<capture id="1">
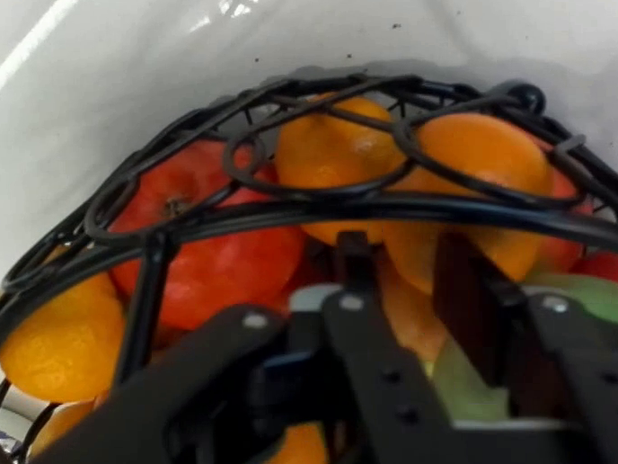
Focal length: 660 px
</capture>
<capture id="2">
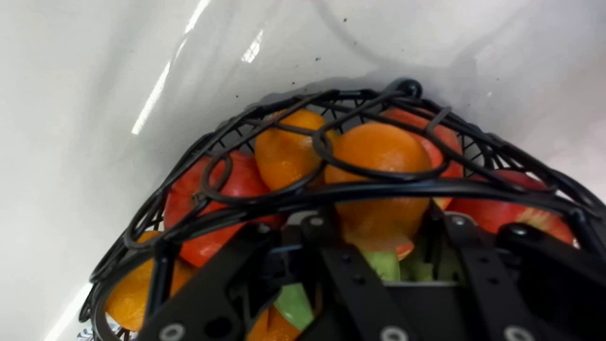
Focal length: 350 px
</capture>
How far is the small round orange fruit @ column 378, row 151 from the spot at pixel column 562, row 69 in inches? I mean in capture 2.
The vector from the small round orange fruit @ column 378, row 151 to the spot at pixel column 562, row 69 has a length of 6.1 inches.
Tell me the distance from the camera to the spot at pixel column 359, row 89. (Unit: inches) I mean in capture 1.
The spot at pixel column 359, row 89 lies at roughly 8.2 inches from the camera.
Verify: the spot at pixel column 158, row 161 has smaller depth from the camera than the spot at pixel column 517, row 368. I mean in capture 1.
No
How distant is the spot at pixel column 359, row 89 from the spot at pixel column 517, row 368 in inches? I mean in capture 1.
A string stretched from the spot at pixel column 517, row 368 to the spot at pixel column 359, row 89 would measure 4.5 inches.
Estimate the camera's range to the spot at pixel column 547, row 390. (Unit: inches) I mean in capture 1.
In camera coordinates, the spot at pixel column 547, row 390 has a depth of 4.1 inches.
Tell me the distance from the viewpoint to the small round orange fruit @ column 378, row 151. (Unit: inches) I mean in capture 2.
The camera sees the small round orange fruit @ column 378, row 151 at a depth of 5.3 inches.
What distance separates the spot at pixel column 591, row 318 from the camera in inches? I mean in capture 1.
Relative to the camera, the spot at pixel column 591, row 318 sits at a depth of 5.1 inches.
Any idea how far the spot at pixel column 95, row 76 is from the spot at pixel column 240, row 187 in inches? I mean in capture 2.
A straight line from the spot at pixel column 95, row 76 to the spot at pixel column 240, row 187 would be 4.2 inches long.
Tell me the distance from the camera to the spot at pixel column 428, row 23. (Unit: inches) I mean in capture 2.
The spot at pixel column 428, row 23 appears at a camera distance of 7.1 inches.
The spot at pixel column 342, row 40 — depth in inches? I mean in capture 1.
The image puts the spot at pixel column 342, row 40 at a depth of 9.4 inches.
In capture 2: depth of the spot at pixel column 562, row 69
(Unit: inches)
The spot at pixel column 562, row 69 is at a depth of 8.1 inches.
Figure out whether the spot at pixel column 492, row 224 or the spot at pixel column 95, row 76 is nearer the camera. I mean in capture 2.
When the spot at pixel column 95, row 76 and the spot at pixel column 492, row 224 are compared by distance to the camera, the closer is the spot at pixel column 492, row 224.
